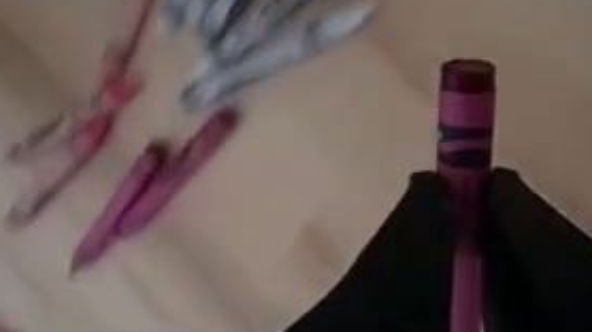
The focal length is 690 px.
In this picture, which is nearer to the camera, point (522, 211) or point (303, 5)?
point (522, 211)

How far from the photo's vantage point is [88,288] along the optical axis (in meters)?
0.34

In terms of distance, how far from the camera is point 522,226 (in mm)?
82

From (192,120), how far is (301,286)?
3.00 inches

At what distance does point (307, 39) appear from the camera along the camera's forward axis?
0.23 m

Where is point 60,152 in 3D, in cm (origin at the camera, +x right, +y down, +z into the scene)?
(-10.2, -0.7, 32.5)

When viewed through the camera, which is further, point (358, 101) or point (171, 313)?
point (171, 313)

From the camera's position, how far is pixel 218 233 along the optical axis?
0.942 ft

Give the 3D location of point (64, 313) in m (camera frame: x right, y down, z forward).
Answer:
(-0.108, 0.069, 0.359)

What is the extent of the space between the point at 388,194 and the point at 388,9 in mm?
64

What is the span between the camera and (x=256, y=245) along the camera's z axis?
0.913 feet

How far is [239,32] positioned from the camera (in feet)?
0.81

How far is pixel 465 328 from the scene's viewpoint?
9.9 centimetres

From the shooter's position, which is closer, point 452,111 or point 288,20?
point 452,111

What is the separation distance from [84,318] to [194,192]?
0.10m

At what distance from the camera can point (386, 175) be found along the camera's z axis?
236 millimetres

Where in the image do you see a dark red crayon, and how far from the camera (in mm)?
(465, 126), 97 mm

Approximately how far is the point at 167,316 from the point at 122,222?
4.6 centimetres
